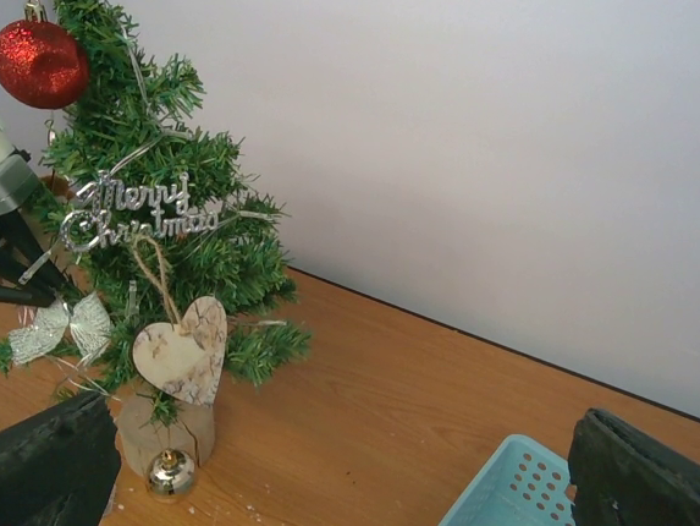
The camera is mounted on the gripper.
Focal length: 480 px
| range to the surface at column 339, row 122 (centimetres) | 69.3 |
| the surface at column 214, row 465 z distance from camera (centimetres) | 50.7 |
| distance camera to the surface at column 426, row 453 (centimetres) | 54.9 |
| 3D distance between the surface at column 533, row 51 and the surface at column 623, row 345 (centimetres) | 41.2 |
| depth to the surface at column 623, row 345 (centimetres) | 66.6 |
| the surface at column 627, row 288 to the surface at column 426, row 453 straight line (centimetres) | 34.0 |
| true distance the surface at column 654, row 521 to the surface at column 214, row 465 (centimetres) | 50.7 |
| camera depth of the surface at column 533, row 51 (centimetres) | 54.7 |
